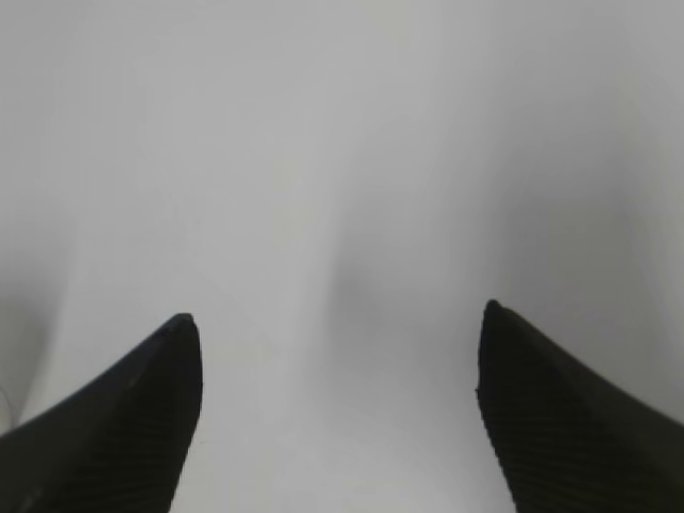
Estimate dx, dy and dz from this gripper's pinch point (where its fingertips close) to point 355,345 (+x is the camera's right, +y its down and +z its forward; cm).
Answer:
(0.6, 2.1, 10.2)

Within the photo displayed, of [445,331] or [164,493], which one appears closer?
[164,493]

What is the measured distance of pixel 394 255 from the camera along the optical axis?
23.2cm

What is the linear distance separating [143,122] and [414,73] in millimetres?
142

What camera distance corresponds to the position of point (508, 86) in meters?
0.24

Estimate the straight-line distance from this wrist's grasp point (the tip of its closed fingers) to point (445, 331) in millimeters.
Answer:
106

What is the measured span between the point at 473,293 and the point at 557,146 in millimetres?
75

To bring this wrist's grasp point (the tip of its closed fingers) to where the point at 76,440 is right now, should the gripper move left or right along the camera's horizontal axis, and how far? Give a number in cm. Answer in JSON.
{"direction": "left", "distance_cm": 3.5}

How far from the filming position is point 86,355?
24.9cm

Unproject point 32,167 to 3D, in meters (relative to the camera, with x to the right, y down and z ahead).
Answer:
(-0.168, -0.038, 0.285)

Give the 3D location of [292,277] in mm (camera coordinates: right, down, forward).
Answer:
(-24, 18, 240)

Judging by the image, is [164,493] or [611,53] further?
[611,53]

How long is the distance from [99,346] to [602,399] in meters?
0.23

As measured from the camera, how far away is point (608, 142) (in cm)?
22.7

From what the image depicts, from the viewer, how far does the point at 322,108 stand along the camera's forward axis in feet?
0.85

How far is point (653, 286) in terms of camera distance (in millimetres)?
206

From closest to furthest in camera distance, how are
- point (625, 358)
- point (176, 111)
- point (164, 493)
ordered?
point (164, 493) < point (625, 358) < point (176, 111)

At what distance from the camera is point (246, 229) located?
0.831 feet

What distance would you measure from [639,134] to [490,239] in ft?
0.26

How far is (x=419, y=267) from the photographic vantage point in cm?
22.8

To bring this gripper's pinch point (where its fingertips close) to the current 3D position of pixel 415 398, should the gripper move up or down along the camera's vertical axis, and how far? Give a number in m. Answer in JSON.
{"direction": "down", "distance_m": 0.040}

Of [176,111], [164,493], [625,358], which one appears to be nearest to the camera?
[164,493]

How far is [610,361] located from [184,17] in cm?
26.6

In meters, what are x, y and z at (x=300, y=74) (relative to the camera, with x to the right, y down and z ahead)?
(-0.022, -0.083, 0.267)

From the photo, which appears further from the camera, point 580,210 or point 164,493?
point 580,210

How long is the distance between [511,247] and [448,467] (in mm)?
92

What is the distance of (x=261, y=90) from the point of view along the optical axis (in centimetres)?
26.9
